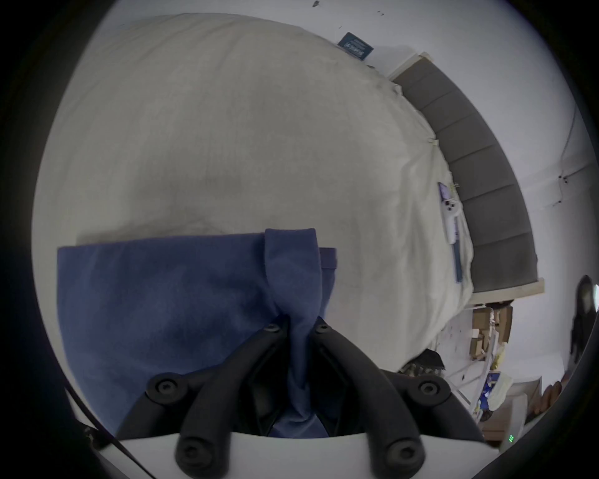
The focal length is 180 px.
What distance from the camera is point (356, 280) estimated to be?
194mm

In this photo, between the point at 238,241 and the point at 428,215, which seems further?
the point at 428,215

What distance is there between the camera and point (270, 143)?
0.17 metres

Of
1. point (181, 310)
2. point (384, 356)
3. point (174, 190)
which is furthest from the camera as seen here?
point (384, 356)

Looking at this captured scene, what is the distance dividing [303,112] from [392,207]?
199 millimetres

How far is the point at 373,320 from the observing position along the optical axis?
0.20 m

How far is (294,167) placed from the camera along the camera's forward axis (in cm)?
18.0

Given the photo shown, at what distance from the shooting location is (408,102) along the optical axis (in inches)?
21.03

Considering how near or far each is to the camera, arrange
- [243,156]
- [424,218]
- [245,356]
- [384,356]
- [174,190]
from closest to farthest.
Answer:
[245,356] → [174,190] → [243,156] → [384,356] → [424,218]

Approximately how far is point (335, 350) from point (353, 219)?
165 mm

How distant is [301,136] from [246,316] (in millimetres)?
203

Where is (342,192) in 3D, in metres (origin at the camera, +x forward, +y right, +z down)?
(0.208, 0.052, -0.059)

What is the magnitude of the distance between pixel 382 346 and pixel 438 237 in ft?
1.01

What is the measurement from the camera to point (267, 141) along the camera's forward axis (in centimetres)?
17.0

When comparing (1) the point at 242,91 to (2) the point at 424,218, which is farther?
(2) the point at 424,218

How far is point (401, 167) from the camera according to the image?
0.31 meters

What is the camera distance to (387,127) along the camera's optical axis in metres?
0.33

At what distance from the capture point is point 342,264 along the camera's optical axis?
0.612ft

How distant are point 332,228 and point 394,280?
132mm

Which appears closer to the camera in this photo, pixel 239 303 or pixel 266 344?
pixel 266 344

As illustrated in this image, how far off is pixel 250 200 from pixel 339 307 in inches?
5.46

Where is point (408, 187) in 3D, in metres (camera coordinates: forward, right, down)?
(0.304, 0.220, -0.106)

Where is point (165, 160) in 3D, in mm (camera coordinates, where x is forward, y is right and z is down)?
(116, -118, -70)
